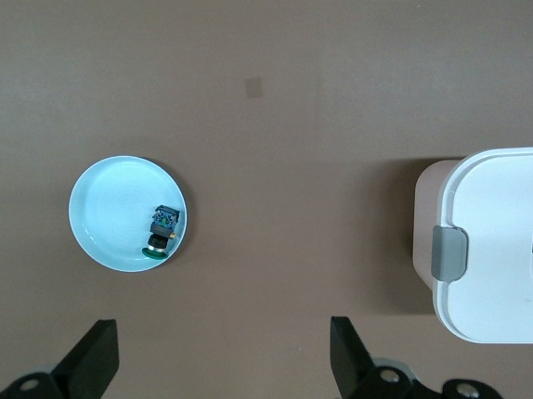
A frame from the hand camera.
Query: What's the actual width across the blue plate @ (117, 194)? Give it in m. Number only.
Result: 0.183
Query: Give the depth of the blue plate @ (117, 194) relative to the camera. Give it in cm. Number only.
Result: 56.7
